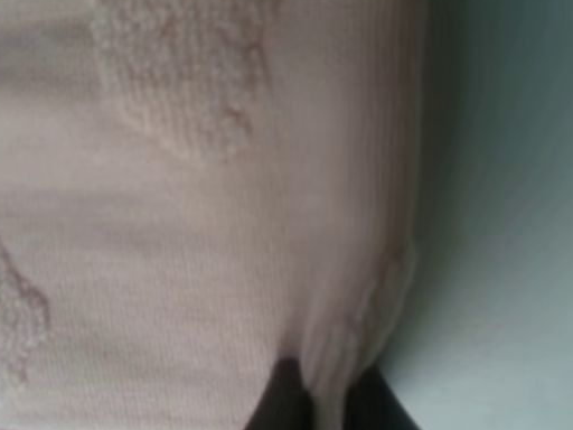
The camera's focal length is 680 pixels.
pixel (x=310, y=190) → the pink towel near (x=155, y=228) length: 1.2 in
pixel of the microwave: microwave not visible
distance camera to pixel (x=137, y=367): 5.1 in
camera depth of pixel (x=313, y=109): 4.1 in
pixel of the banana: not in this picture
